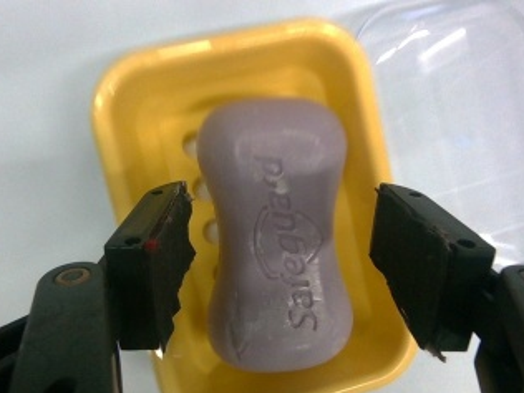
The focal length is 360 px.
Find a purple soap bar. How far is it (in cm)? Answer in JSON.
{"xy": [271, 145], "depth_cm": 9.0}
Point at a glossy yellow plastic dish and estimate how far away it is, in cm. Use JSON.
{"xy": [295, 58], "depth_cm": 12.8}
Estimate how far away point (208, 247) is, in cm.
14.3
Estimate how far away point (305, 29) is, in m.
0.116
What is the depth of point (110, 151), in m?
0.112
